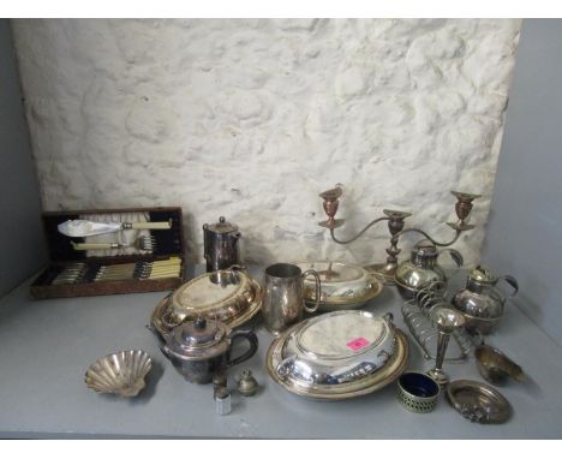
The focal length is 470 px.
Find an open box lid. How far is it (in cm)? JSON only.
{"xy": [123, 237], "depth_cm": 132.9}
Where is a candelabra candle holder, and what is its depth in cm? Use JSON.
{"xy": [394, 227], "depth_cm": 128.0}
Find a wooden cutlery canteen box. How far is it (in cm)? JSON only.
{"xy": [112, 252], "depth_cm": 134.0}
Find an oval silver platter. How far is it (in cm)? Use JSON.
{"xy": [342, 361], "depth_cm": 90.6}
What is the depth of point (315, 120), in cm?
131.7
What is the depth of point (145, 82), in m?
1.278
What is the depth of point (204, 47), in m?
1.256
